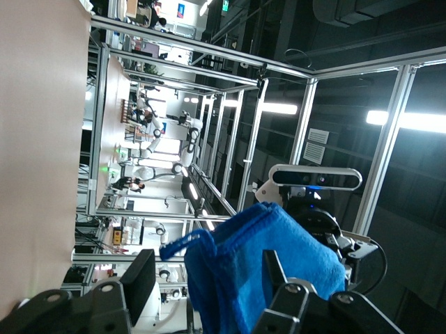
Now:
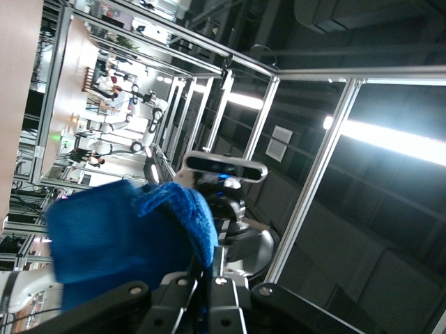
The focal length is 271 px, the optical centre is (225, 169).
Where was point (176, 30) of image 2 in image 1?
[206, 49]
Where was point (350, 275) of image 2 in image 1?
[421, 277]
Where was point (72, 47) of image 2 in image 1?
[111, 84]
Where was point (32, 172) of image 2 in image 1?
[88, 204]
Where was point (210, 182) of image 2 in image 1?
[297, 195]
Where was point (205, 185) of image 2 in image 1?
[293, 199]
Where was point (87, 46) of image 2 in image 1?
[122, 81]
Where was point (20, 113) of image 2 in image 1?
[77, 151]
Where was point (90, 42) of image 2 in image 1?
[124, 76]
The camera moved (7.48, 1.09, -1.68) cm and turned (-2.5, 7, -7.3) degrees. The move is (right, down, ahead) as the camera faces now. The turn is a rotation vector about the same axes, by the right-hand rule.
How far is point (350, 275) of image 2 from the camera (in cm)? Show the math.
Same point in image 1: (421, 277)
Lens distortion: small
Corrected for the turn = (421, 277) rotated by (2.5, -7, 7.3) degrees = (359, 276)
Shift in x = 359 - 350 = 9 px, too small to triangulate
Estimated depth: about 235.5 cm
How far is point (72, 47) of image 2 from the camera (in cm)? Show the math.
Same point in image 1: (111, 84)
Lens distortion: small
Corrected for the turn = (111, 84) rotated by (2.5, -7, 7.3) degrees = (81, 48)
Shift in x = 81 - 72 = 9 px, too small to triangulate
Estimated depth: about 180.4 cm
